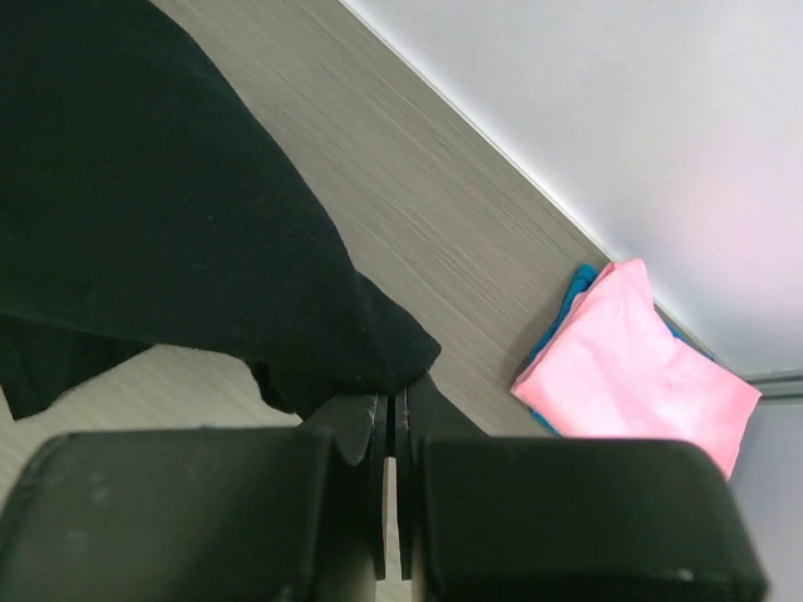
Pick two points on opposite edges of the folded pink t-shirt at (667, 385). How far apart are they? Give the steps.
Physical size: about 23.9 cm
Endpoints: (556, 323), (744, 428)
Size in the image = sqrt((744 - 556)^2 + (428 - 323)^2) = 215 px
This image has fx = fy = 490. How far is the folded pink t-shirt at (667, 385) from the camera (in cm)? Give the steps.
Distance from the camera = focal length * physical size / size in the image = 490 * 23.9 / 215 = 54.5 cm
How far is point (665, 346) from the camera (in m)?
0.56
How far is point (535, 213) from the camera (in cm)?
60.0
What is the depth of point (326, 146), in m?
0.54
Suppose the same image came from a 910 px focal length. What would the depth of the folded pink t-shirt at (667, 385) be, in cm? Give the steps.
Distance from the camera = focal length * physical size / size in the image = 910 * 23.9 / 215 = 101.2 cm
